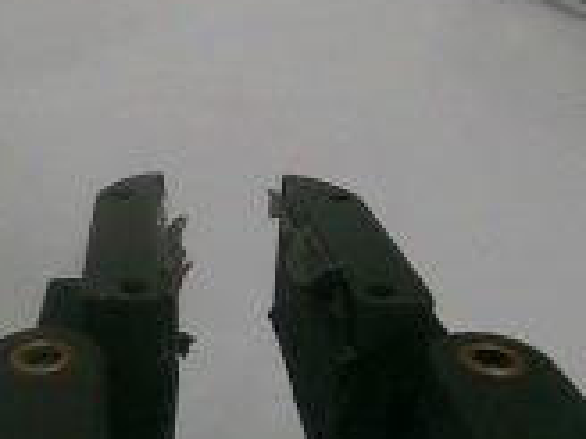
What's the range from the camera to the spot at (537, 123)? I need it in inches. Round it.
10in

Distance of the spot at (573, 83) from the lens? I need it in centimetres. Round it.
26cm

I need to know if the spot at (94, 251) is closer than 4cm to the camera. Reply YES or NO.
NO

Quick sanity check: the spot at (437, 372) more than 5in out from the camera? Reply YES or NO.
NO

